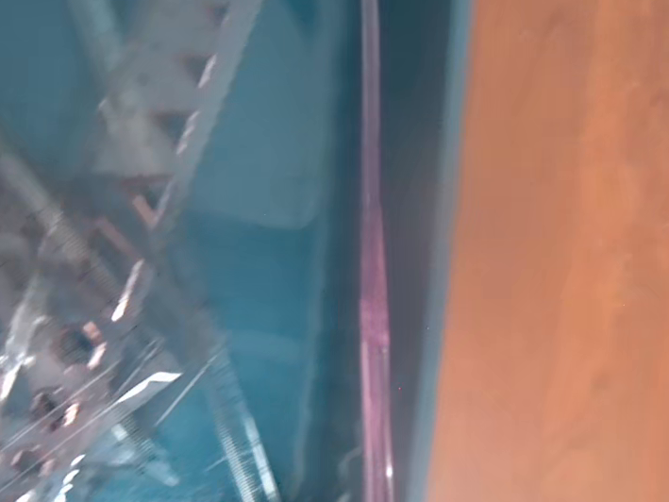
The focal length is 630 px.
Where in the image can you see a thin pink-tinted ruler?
[375, 313]

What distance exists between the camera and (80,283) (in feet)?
0.666

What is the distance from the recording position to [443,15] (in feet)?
0.577

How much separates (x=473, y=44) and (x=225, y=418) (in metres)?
0.162

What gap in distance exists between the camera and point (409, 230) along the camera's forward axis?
7.35 inches

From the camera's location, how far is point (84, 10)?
202 mm

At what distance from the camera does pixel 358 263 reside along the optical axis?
0.228 meters

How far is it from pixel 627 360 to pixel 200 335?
19.3cm

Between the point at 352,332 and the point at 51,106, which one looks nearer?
the point at 51,106

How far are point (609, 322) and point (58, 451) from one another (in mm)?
225

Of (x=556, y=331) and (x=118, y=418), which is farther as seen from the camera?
(x=556, y=331)

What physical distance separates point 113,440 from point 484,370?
14.2 centimetres

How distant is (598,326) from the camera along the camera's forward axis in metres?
0.275

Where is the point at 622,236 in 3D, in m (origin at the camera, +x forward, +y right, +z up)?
(0.278, 0.130, 0.005)

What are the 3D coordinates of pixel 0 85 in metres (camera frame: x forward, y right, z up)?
(0.195, -0.096, 0.044)

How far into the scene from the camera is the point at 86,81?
20.3 cm

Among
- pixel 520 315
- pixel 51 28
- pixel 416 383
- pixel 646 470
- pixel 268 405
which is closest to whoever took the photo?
pixel 416 383

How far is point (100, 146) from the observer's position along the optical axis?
0.670 ft
